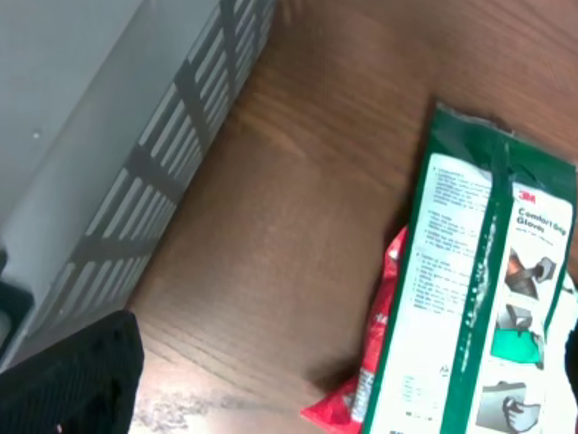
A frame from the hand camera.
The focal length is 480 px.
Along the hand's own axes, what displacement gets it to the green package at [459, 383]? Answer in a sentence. In the end effector's own frame, reaching the green package takes a move of 77mm right, 206mm down and 161mm forward.
